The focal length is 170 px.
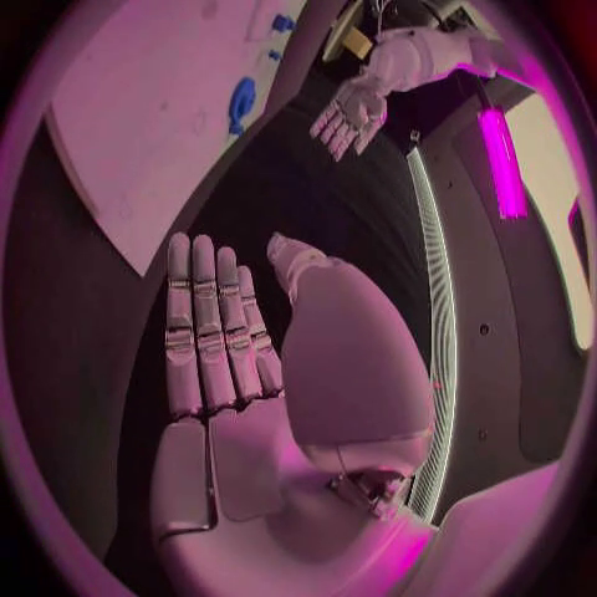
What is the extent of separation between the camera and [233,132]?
0.24 m
